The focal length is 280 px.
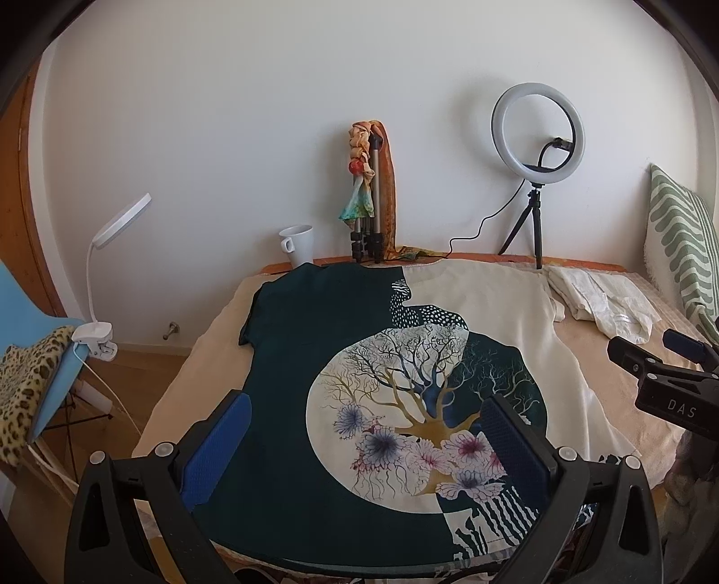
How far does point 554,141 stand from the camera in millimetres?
464

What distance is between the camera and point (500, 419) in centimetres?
9.0

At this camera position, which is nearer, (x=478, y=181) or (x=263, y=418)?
(x=263, y=418)

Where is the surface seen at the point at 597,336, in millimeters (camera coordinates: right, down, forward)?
(409, 46, 350)

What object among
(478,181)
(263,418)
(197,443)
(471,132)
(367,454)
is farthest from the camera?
(478,181)

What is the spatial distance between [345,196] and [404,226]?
0.17 meters

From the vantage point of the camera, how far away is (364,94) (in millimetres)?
486

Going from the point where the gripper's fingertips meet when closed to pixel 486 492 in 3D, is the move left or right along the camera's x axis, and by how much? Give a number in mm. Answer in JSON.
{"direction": "right", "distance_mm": 113}

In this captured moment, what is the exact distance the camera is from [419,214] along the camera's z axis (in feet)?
2.12

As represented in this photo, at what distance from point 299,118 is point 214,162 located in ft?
0.83

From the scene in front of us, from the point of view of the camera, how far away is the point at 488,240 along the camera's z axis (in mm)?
669

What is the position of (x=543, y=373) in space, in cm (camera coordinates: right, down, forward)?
(24.1, 8.5, 30.5)

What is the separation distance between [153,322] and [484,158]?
4.132ft

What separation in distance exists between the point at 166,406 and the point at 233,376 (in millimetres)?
116

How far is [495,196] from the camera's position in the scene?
60.2 cm

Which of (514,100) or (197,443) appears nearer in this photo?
(197,443)

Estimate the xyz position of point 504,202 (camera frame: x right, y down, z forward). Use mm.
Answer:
(365, -278, 607)

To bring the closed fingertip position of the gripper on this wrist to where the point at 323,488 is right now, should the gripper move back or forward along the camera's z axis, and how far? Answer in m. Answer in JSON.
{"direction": "forward", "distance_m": 0.085}

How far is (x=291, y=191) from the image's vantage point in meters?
0.62

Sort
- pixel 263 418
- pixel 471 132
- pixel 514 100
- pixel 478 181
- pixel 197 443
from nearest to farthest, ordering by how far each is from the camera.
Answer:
pixel 197 443, pixel 263 418, pixel 514 100, pixel 471 132, pixel 478 181

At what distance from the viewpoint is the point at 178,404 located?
30.7 centimetres

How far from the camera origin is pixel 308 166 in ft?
1.93

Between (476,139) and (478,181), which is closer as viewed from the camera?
(476,139)

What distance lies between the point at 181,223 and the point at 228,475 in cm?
73.5

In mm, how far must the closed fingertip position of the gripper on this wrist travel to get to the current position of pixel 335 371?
225

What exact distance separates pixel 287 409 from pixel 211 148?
0.67 m

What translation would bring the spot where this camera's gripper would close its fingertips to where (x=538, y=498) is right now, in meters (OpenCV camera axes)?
(0.051, 0.020, -0.077)
